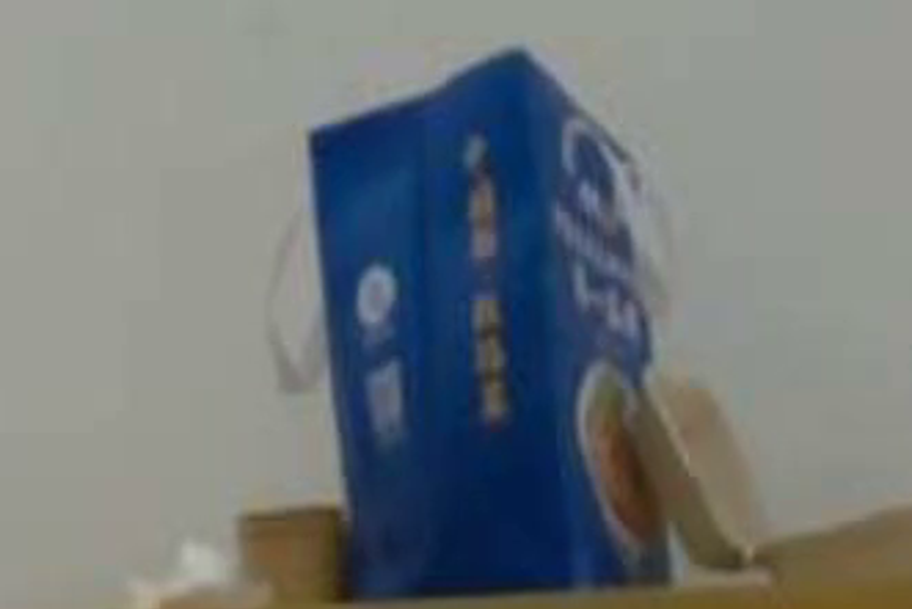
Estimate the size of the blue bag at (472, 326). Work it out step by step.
Physical size ≈ 26.1 cm
Endpoints: (328, 339), (647, 311)
Size in the image = √((647 − 328)² + (339 − 311)²) = 320 px
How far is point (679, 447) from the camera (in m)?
1.024
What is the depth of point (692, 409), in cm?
107.9
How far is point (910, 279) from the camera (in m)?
1.254
